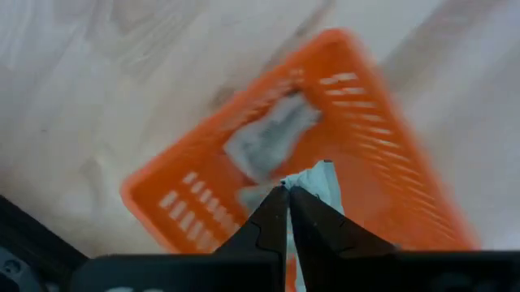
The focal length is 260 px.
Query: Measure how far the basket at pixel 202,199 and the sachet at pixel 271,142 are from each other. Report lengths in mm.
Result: 52 millimetres
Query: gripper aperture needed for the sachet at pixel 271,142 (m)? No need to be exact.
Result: 0.03 metres
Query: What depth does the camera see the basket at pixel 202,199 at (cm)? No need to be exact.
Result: 15 centimetres
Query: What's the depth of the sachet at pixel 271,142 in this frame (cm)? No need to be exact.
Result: 15 centimetres
